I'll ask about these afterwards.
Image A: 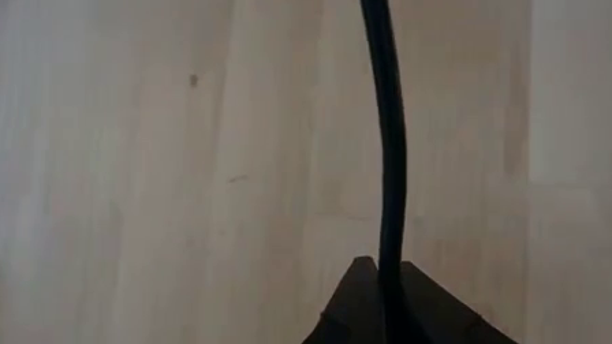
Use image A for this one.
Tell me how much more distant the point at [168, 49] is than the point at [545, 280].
7.0 cm
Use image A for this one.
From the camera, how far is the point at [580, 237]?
15.4 cm
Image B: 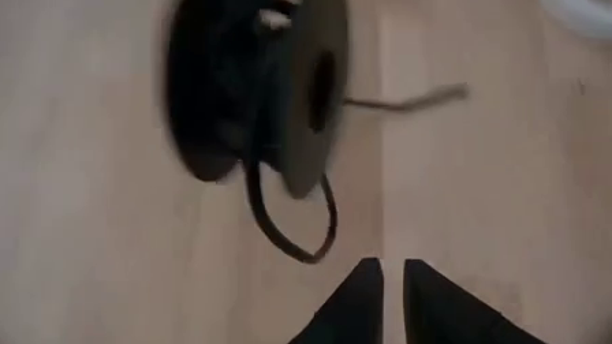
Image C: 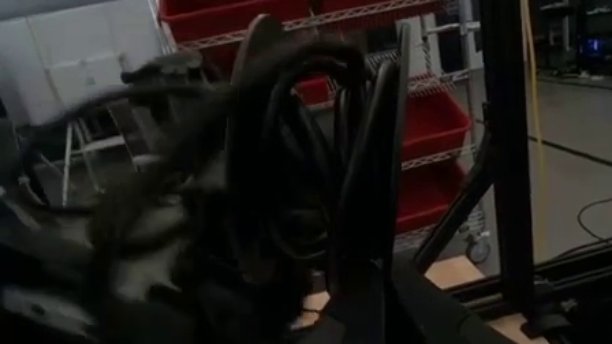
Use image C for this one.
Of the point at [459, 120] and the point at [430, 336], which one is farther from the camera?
The point at [459, 120]
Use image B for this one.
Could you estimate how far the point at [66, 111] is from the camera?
37.4 cm
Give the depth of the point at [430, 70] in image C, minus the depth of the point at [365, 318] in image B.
199.3 cm
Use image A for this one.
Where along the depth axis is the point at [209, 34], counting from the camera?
21.9 cm
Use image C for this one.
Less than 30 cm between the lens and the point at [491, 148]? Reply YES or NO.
NO
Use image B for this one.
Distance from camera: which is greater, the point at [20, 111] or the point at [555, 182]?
The point at [20, 111]
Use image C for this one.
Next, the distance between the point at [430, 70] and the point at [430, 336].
213.6 cm
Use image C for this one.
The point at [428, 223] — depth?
186.7 cm
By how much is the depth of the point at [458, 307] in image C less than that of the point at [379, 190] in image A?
10.8 cm
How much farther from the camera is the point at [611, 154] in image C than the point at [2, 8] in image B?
238.0 cm
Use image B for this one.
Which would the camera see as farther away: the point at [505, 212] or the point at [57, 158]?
The point at [57, 158]
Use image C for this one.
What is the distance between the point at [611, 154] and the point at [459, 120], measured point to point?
169.4 cm
